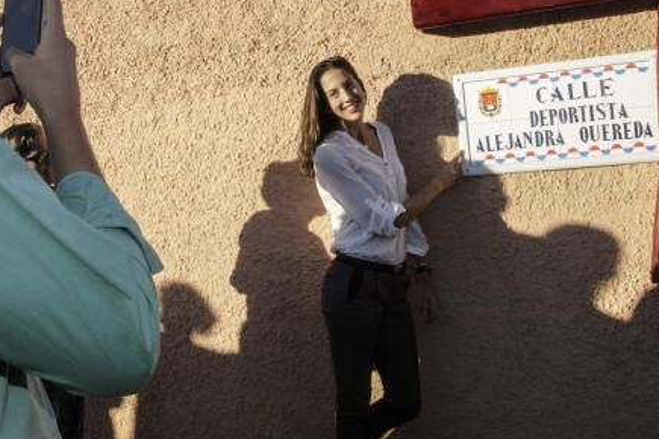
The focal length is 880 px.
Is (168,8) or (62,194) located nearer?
(62,194)

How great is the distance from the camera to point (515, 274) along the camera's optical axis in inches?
148

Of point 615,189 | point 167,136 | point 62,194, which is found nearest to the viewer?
point 62,194

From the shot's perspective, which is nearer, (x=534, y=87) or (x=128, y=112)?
(x=534, y=87)

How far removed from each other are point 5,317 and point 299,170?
10.4 feet

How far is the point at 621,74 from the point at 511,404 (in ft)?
4.58

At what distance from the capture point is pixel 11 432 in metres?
1.00

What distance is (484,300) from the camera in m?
3.83

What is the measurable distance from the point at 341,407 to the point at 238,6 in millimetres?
1884

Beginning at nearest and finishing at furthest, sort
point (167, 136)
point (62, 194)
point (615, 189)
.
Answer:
1. point (62, 194)
2. point (615, 189)
3. point (167, 136)

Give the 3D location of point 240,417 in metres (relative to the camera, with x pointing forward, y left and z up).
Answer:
(4.31, 0.44, -0.95)

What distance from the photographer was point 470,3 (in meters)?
3.61

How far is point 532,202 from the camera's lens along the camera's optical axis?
12.2 ft

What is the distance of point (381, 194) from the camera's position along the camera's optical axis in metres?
3.68

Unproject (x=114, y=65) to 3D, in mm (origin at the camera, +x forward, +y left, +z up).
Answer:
(4436, 1118, 801)

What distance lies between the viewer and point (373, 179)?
144 inches

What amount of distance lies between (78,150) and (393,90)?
2.94 metres

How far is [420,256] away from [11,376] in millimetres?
2886

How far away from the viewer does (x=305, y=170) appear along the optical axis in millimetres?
3866

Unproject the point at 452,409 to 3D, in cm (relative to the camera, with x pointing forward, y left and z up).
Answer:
(392, -50, -80)

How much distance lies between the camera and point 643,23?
3.53 m

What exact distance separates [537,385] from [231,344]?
1397 millimetres

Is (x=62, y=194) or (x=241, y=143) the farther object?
(x=241, y=143)
